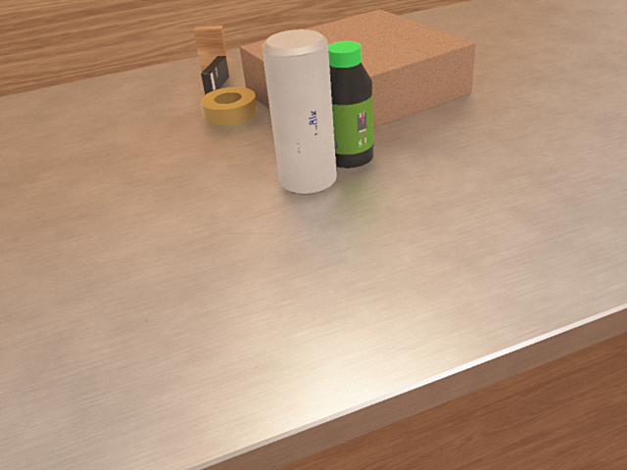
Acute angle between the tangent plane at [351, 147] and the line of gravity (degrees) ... 0°
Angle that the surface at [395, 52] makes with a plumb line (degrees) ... 90°
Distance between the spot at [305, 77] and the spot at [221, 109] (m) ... 0.211 meters
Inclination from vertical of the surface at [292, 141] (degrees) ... 0°
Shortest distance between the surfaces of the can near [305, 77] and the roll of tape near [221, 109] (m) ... 0.130 meters
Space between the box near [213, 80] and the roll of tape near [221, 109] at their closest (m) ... 0.029 meters
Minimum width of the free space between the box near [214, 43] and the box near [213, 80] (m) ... 0.021 meters
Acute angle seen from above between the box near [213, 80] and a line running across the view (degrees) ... 77°
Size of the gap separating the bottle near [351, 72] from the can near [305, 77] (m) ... 0.009 meters
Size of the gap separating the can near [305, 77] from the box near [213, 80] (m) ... 0.222 meters
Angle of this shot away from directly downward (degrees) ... 54°
